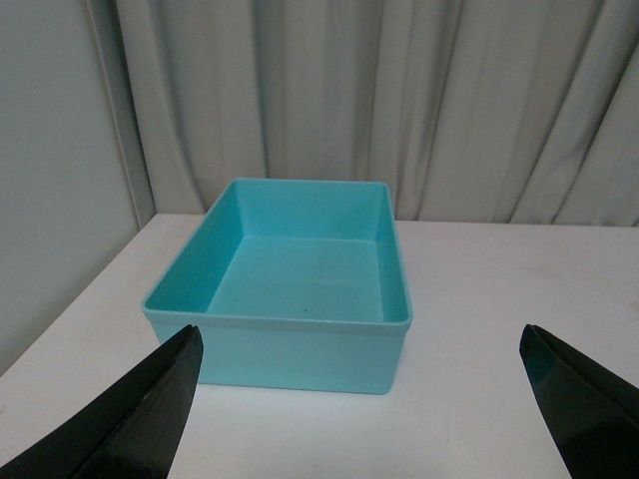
Verify: the spot at pixel column 146, row 338 has smaller depth from the camera than the spot at pixel column 252, row 369.
Answer:
no
How far does the camera sit from the spot at pixel column 297, row 136? Report lengths in mm.
Answer:
The distance between the lens and the spot at pixel column 297, row 136 is 596 mm.
Is it the spot at pixel column 229, row 390 or the spot at pixel column 160, row 416 that's closer to the camera?
Answer:
Comparing the spot at pixel column 229, row 390 and the spot at pixel column 160, row 416, the smaller distance from the camera belongs to the spot at pixel column 160, row 416.
What's the distance from my viewpoint to the spot at pixel column 585, row 69? Report lengths in mm.
Answer:
Along the camera's viewing axis, the spot at pixel column 585, row 69 is 521 mm out.
Is the separation between the spot at pixel column 385, row 179 and the camera under 1000 mm?
Answer:
yes
